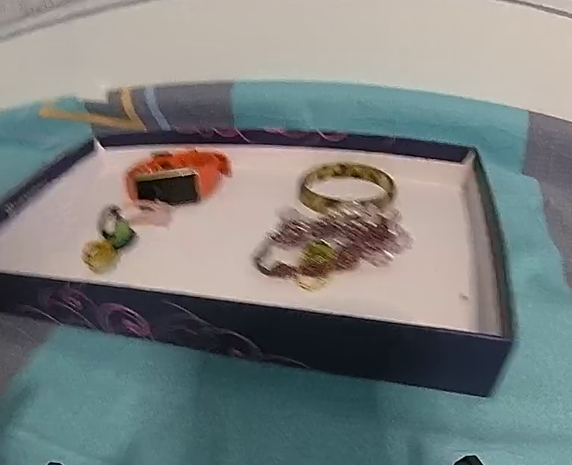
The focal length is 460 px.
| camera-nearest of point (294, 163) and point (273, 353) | point (273, 353) |
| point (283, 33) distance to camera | 382 millimetres |
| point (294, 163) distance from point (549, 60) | 235 millimetres |
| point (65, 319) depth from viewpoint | 199 millimetres |
